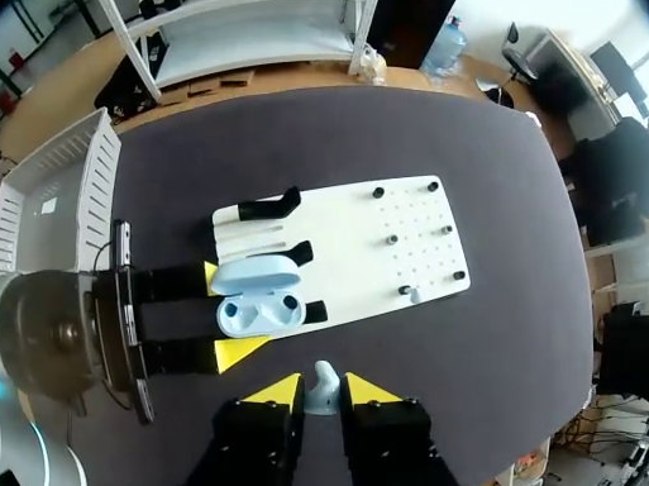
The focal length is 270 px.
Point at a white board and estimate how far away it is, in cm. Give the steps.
Location: (356, 274)
Edges: (327, 187), (355, 320)
Apparent size = sqrt((355 - 327)^2 + (320 - 187)^2) = 136 px
Real size ≈ 15.8 cm
Depth = focal length * real size / apparent size = 270 * 15.8 / 136 = 31.4 cm
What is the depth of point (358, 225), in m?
0.305
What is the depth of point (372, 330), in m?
0.299
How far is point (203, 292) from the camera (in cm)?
14.1
